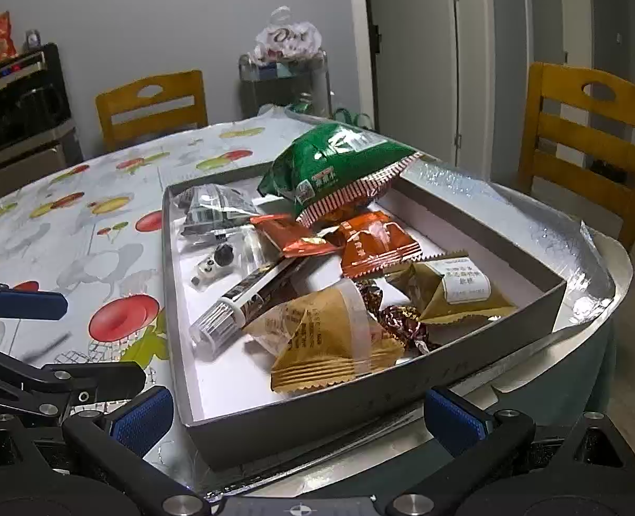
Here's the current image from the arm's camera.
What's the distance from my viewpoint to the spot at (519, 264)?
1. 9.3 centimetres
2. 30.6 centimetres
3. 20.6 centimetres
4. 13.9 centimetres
3.
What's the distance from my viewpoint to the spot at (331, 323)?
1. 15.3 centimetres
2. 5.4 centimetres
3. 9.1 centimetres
1.
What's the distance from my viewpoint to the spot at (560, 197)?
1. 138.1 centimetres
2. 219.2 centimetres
2.
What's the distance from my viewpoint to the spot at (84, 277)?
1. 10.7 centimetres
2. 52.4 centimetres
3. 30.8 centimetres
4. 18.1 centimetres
3.
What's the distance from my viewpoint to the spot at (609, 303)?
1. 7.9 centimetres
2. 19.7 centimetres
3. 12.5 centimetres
2.
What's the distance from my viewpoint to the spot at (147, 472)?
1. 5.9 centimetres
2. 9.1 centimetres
1.
